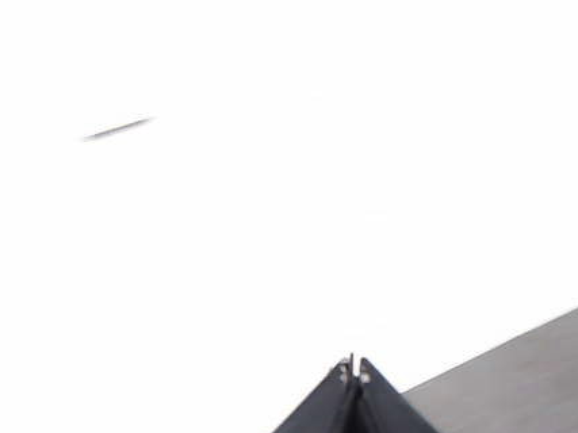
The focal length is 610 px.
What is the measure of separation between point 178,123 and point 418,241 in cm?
33.7

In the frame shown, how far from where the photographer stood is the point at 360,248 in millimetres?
784

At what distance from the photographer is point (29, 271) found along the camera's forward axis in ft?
2.292

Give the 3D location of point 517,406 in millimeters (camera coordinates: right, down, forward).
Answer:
(278, 232, 716)

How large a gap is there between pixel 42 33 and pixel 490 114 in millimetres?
534

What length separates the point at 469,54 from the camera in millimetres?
786

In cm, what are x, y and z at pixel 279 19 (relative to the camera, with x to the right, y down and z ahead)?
(-0.9, -22.4, 72.2)

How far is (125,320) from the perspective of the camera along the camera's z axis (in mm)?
726

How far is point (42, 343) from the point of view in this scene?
709 mm

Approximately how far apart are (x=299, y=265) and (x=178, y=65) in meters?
0.271

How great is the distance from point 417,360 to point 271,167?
0.336 m

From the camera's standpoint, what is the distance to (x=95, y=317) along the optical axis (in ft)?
2.360

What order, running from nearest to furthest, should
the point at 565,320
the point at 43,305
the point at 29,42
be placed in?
the point at 29,42
the point at 43,305
the point at 565,320

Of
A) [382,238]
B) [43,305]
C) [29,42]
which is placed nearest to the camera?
[29,42]

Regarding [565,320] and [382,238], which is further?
[565,320]

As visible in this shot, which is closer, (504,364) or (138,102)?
(138,102)

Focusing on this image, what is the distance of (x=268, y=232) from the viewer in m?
0.754

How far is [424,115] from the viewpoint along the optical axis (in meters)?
0.784

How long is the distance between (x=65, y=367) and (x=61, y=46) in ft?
1.138

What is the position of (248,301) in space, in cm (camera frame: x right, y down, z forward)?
(-5.0, 10.4, 75.9)

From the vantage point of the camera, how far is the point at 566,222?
0.858 meters

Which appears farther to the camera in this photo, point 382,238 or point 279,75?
point 382,238

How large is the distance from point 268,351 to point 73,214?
0.278 meters
